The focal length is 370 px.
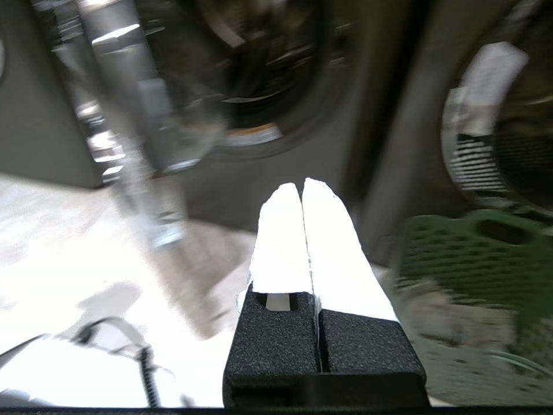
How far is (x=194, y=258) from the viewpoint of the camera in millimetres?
1051

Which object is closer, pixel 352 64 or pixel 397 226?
pixel 352 64

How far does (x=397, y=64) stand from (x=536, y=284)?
0.563 meters

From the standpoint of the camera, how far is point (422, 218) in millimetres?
776

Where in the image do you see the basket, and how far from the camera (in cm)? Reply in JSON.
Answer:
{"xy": [504, 271], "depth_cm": 81.0}

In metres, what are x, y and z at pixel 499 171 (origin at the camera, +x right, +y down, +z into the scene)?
(0.420, -0.068, 0.705)

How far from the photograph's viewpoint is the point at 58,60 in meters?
0.801

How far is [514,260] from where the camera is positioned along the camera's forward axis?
781 millimetres

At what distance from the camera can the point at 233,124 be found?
80.3 centimetres

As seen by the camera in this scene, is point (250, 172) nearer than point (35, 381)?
No

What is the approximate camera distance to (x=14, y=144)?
40.68 inches

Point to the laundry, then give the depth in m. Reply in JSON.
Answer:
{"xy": [453, 323], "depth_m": 0.887}

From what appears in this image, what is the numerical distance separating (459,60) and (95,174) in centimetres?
99.6

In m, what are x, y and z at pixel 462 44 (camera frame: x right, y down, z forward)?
(0.279, -0.244, 0.560)

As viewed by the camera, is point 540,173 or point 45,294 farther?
point 45,294

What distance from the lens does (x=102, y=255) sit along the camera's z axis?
1.043 meters

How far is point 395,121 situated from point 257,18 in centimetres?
31.1

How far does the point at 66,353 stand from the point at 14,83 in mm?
651

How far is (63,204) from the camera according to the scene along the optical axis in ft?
3.776
